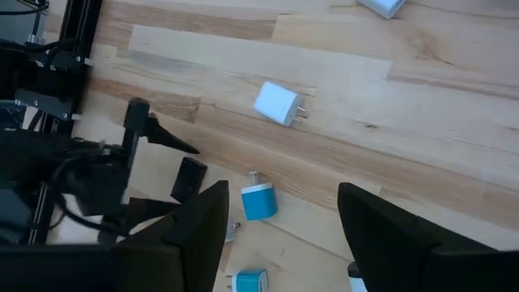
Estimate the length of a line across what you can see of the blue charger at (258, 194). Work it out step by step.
Physical size ≈ 3.8 cm
Edges: (242, 198), (274, 192)
Size in pixels = √((274 - 242)² + (198 - 192)²) = 33 px
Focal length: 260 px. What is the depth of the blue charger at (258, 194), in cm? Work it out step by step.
Distance from the camera = focal length × physical size / size in pixels = 260 × 3.8 / 33 = 29.9 cm
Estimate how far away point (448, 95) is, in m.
0.26
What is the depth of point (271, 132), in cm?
33.7
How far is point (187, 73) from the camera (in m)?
0.40
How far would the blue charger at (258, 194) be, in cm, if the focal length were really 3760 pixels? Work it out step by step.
Distance from the camera = focal length × physical size / size in pixels = 3760 × 3.8 / 33 = 433.0 cm
